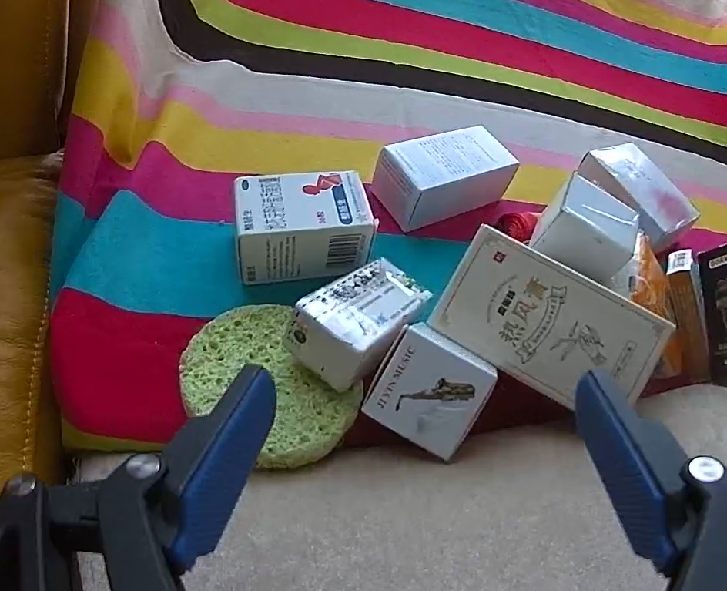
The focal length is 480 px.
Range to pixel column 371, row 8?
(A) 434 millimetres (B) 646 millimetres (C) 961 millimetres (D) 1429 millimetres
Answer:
(A) 434 millimetres
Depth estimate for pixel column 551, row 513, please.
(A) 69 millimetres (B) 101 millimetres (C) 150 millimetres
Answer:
(C) 150 millimetres
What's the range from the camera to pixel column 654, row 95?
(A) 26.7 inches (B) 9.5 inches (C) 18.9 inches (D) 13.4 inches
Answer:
(C) 18.9 inches
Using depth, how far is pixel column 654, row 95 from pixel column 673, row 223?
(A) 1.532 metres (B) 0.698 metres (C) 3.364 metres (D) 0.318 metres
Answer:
(D) 0.318 metres
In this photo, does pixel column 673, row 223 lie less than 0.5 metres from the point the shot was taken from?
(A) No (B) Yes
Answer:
(B) Yes
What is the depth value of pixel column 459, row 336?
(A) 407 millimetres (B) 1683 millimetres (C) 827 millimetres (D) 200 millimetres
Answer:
(D) 200 millimetres
